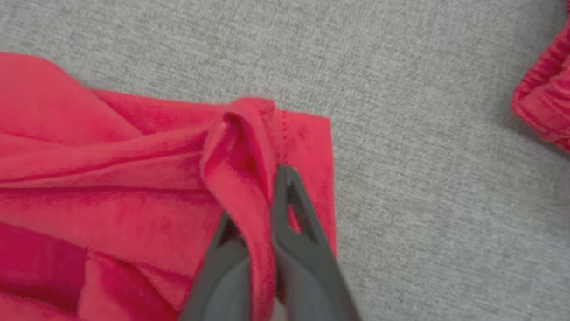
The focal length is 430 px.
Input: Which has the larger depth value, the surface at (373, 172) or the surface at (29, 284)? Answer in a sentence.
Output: The more distant is the surface at (373, 172).
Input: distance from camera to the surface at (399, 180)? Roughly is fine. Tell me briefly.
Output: 14 centimetres.
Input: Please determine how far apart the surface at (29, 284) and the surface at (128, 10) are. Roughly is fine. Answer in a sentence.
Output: My estimate is 9 centimetres.
